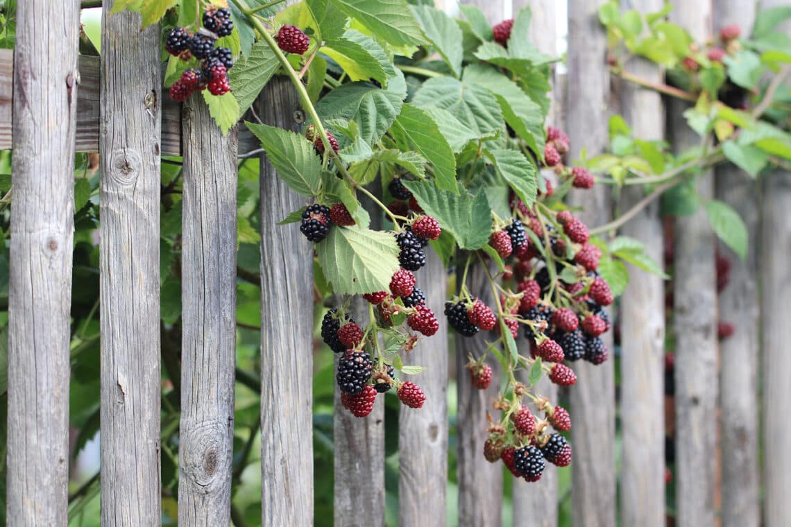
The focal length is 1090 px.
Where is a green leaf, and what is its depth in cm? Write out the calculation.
Position in the image: (425, 143)
Opposite edges: (401, 109), (455, 190)
Size in pixels = sqrt((455 - 401)^2 + (190 - 109)^2) = 97 px
Actual size: about 6.1 cm
Distance = focal length * actual size / size in pixels = 1090 * 6.1 / 97 = 68.5 cm
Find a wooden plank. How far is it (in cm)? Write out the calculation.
Position in the image: (207, 318)
Opposite edges: (201, 97), (204, 524)
Size in pixels = sqrt((204 - 201)^2 + (524 - 97)^2) = 427 px
Actual size: about 27.4 cm
Distance = focal length * actual size / size in pixels = 1090 * 27.4 / 427 = 69.9 cm
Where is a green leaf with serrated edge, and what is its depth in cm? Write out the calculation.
Position in the image: (512, 104)
Opposite edges: (476, 65), (543, 146)
Size in pixels = sqrt((543 - 476)^2 + (146 - 65)^2) = 105 px
Actual size: about 7.7 cm
Distance = focal length * actual size / size in pixels = 1090 * 7.7 / 105 = 79.9 cm
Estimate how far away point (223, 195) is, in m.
0.705
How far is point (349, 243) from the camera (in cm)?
65.6
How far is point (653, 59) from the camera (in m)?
1.012
